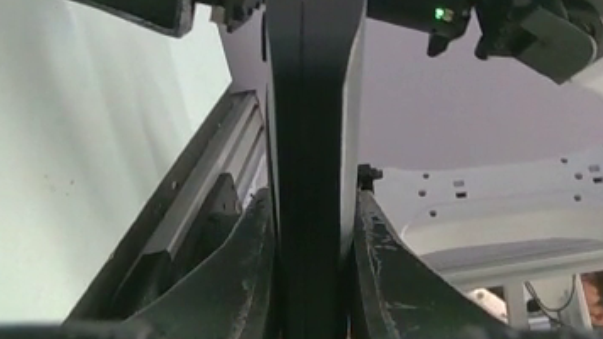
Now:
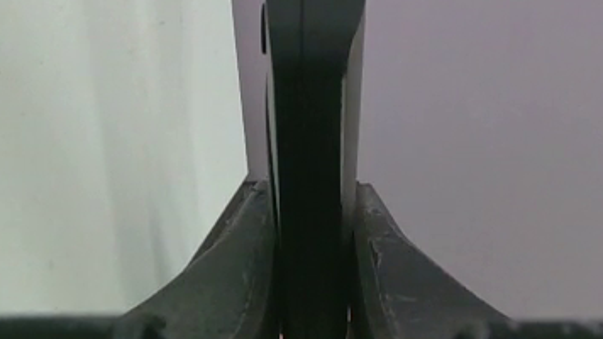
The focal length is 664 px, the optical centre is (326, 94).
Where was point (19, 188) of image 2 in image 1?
[12, 72]
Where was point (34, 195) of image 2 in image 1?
[26, 78]
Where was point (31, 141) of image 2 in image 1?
[16, 35]
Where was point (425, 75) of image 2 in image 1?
out of view
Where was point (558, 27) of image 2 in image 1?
out of view
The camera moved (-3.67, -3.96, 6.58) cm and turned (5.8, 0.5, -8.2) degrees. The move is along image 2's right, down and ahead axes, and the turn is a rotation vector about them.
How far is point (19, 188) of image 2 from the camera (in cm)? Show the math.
Match in image 1: (12, 72)
Lens distortion: small
Corrected for the turn = (12, 72) rotated by (-5.8, -0.5, 8.2) degrees = (7, 94)
Shift in y = 94 - 188 = -94 px
Pixels from centre = 94 - 94 = 0 px
Depth = (focal length · move down - pixels from centre · move ahead) / shift = (664 · (-3.96) - 0 · 6.58) / (-94) = (-2629.44 - 0) / (-94) = -2629.44 / (-94) = 28.0 cm
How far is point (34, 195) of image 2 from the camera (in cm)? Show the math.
Match in image 1: (26, 78)
Lens distortion: small
Corrected for the turn = (26, 78) rotated by (-5.8, -0.5, 8.2) degrees = (20, 102)
Shift in y = 102 - 195 = -93 px
Pixels from centre = 102 - 94 = 8 px
Depth = (focal length · move down - pixels from centre · move ahead) / shift = (664 · (-3.96) - 8 · 6.58) / (-93) = (-2629.44 - 52.64) / (-93) = -2682.08 / (-93) = 28.8 cm
